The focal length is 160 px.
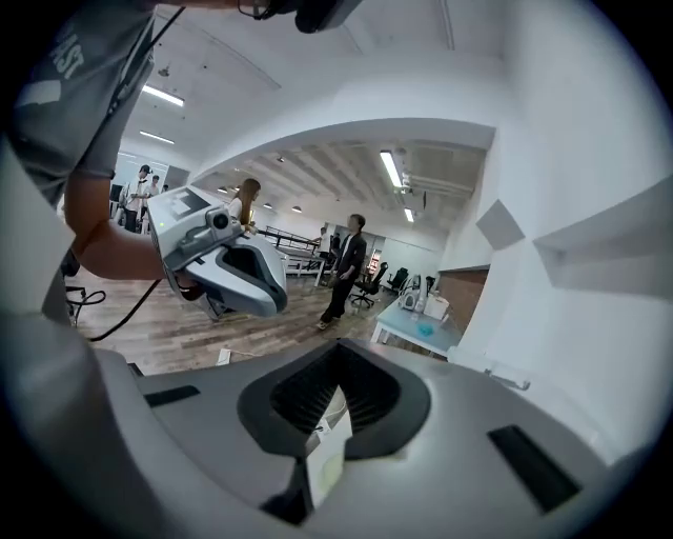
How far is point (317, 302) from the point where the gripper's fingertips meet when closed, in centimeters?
319.5

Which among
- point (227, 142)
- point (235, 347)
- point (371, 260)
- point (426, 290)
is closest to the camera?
point (235, 347)

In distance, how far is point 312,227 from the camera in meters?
5.590

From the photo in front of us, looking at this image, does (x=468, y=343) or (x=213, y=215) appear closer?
(x=213, y=215)

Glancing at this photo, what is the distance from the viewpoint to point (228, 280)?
0.391 ft

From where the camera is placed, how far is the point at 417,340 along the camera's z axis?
1.049 meters

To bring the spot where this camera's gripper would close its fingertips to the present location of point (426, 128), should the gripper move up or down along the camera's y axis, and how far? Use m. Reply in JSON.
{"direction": "up", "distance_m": 0.948}

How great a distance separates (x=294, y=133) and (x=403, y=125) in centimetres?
105.2

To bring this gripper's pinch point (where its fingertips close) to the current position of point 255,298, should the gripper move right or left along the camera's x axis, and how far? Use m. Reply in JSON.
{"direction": "left", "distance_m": 0.060}

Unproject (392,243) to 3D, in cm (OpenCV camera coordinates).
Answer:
(185.8, -72.8, 523.5)

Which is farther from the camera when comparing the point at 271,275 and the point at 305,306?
the point at 305,306

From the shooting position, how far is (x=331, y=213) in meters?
5.657

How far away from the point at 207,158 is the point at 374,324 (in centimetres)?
583.0

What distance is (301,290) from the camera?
3.559 m

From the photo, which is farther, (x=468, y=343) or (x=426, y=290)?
(x=426, y=290)

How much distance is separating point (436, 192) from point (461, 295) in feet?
6.497

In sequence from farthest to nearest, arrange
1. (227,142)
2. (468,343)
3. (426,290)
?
(227,142), (426,290), (468,343)

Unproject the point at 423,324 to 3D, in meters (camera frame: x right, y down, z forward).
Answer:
(0.761, 0.540, 1.272)

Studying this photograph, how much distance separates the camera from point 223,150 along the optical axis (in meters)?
2.434

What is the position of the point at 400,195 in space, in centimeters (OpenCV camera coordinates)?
(152.0, -172.4, 358.0)

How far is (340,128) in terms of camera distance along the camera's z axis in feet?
3.502

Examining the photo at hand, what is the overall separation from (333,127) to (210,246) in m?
1.462

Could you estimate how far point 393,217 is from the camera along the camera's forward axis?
5.154 metres

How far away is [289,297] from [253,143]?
104.26 inches

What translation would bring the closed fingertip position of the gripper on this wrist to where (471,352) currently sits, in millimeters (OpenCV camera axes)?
(744, 431, 547)

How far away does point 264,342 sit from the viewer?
1.530m

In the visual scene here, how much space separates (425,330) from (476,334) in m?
0.515
